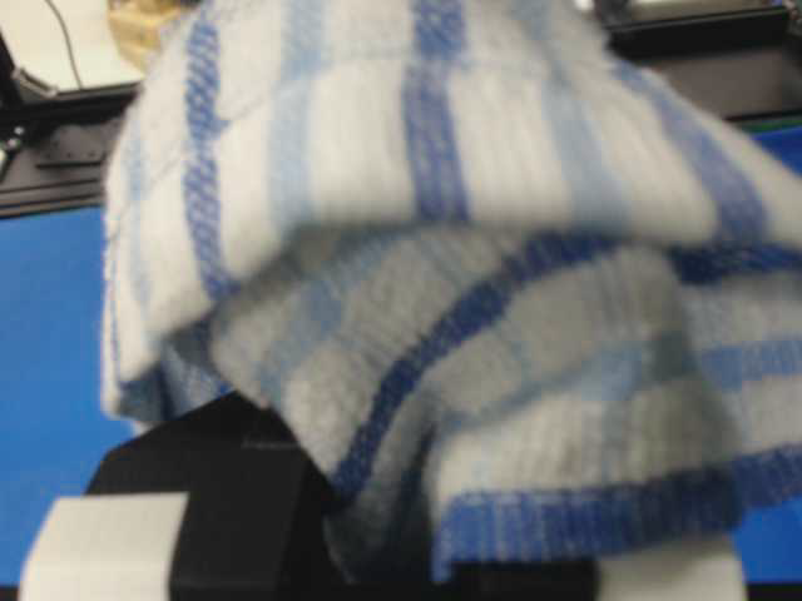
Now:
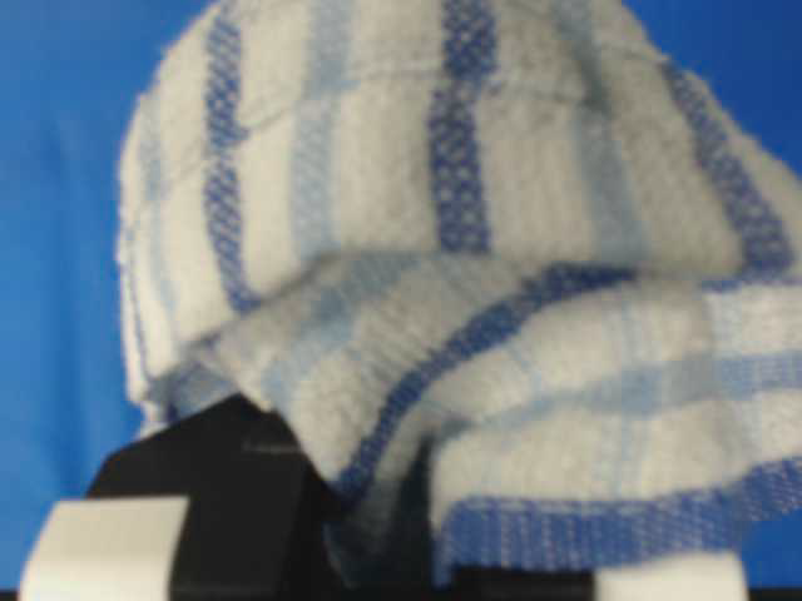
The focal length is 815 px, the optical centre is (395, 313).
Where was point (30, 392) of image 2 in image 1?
out of view
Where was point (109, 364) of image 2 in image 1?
out of view
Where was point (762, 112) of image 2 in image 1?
out of view
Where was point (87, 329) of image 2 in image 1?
out of view
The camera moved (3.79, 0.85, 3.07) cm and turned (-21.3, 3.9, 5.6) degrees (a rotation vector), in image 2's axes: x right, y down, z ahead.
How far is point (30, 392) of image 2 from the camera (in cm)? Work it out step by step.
Same point in image 1: out of view, so can't triangulate
Depth by eye ≈ 34.1 cm
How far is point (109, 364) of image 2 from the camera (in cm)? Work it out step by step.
Same point in image 1: out of view, so can't triangulate
Depth by eye ≈ 34.4 cm
